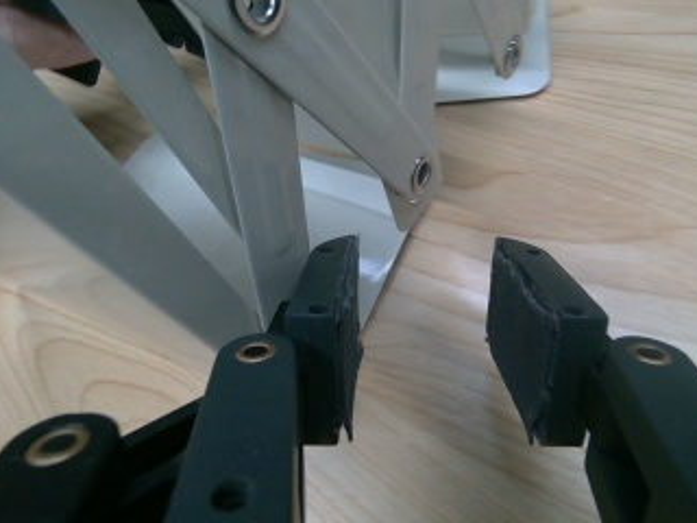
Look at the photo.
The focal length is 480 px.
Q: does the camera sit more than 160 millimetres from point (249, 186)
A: no
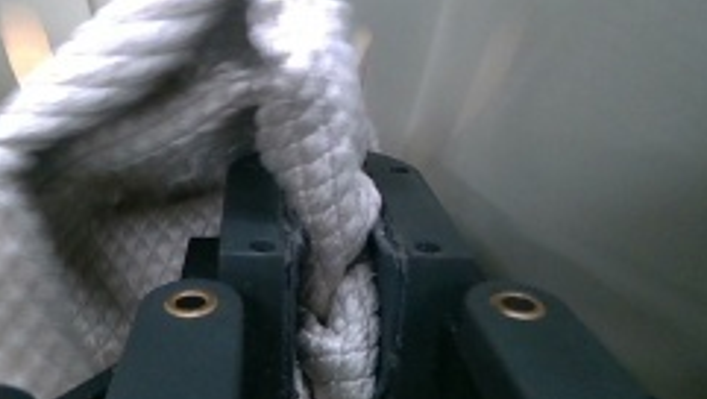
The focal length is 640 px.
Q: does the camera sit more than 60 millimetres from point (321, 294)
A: yes
